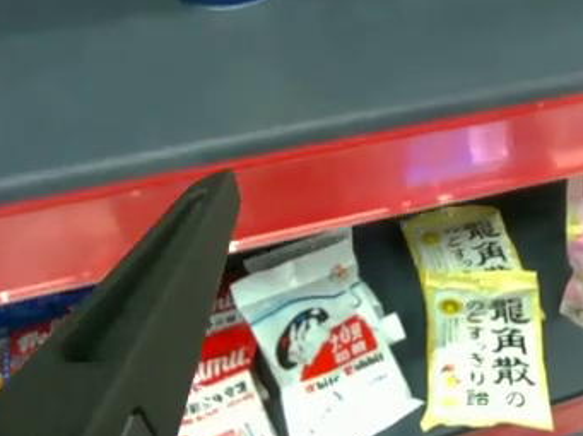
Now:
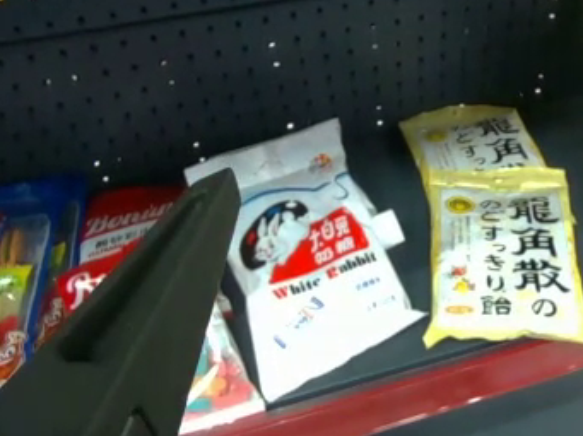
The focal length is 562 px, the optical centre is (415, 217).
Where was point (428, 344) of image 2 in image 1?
[424, 429]
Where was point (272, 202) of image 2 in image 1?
[300, 310]
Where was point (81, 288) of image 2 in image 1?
hidden
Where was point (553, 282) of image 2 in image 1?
[522, 377]
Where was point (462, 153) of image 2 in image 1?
[452, 255]
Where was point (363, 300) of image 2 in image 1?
[373, 393]
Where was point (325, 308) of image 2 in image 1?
[344, 401]
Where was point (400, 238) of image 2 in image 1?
[402, 335]
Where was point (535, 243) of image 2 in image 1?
[510, 342]
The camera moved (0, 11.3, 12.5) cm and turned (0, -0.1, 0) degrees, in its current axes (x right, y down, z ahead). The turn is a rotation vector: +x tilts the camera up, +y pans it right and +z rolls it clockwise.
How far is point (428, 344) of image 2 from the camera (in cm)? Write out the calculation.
Same point in image 1: (424, 429)
Lens distortion: small
Without the rotation = (424, 429) rotated by (0, 0.1, 0) degrees = (425, 429)
Shift in y = 429 − 344 = 85 px
Pixels from centre = 429 − 217 = 212 px
Depth = (focal length × move down − pixels from centre × move ahead) / shift = (562 × 11.3 − 212 × 12.5) / 85 = (6350.6 − 2650) / 85 = 3700.6 / 85 = 43.5 cm
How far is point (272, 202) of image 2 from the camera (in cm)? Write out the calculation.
Same point in image 1: (300, 310)
Lens distortion: small
Without the rotation = (300, 310) rotated by (0, 0.1, 0) degrees = (301, 310)
Shift in y = 310 − 202 = 108 px
Pixels from centre = 310 − 217 = 93 px
Depth = (focal length × move down − pixels from centre × move ahead) / shift = (562 × 11.3 − 93 × 12.5) / 108 = (6350.6 − 1162.5) / 108 = 5188.1 / 108 = 48.0 cm
